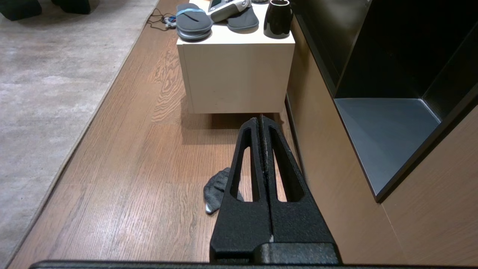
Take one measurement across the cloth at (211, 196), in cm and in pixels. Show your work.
Actual size ≈ 14.6 cm
Edge pixels: (207, 213), (218, 172)
Size in pixels = √((218 − 207)² + (213 − 172)²) = 42 px
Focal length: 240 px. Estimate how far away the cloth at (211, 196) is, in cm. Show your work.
Depth = focal length × actual size / size in pixels = 240 × 14.6 / 42 = 83.4 cm
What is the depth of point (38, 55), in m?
1.450
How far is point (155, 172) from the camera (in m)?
0.904
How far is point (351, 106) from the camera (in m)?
0.591
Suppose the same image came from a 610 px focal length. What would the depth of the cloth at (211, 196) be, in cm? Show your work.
Depth = focal length × actual size / size in pixels = 610 × 14.6 / 42 = 212.0 cm
